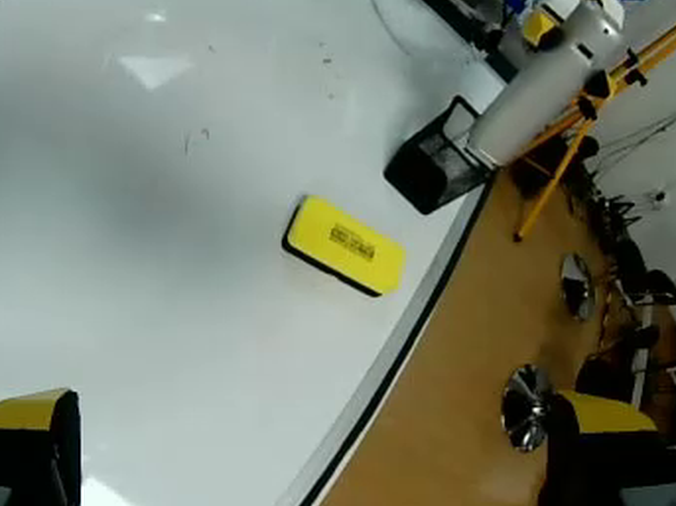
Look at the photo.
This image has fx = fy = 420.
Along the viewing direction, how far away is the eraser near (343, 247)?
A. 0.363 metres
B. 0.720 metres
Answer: A
